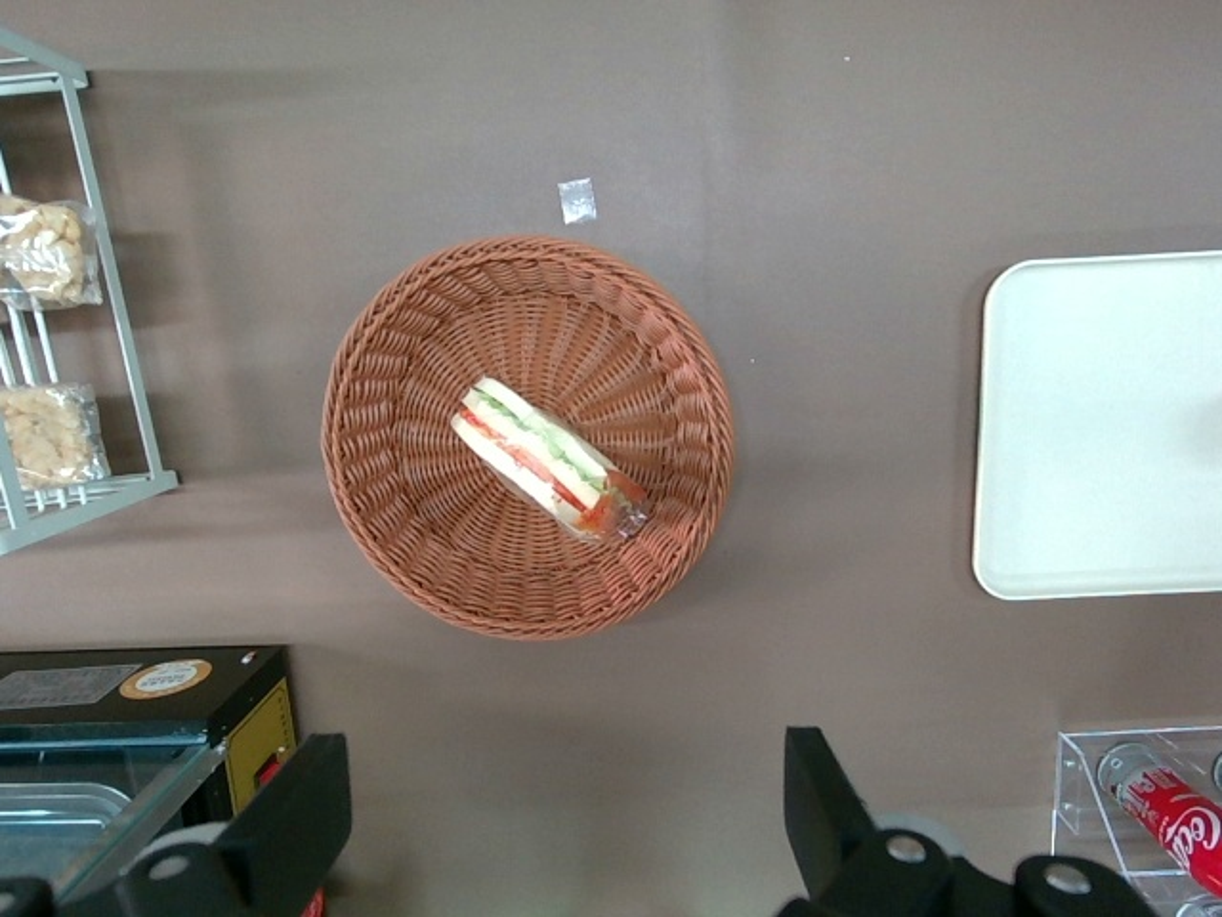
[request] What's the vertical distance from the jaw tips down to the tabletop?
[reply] The drop is 0.43 m.
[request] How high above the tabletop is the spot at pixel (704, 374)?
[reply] It's 0.05 m up.
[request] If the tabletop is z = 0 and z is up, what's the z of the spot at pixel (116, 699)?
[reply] Its height is 0.09 m.
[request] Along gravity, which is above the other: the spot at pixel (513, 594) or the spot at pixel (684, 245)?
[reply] The spot at pixel (513, 594) is higher.
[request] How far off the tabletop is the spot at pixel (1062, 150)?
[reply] Its height is 0.00 m.
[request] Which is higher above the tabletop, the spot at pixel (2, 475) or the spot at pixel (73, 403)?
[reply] The spot at pixel (2, 475) is higher.
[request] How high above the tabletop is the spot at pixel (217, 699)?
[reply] It's 0.09 m up.
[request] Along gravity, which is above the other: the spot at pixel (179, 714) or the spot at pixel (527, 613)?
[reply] It's the spot at pixel (179, 714).
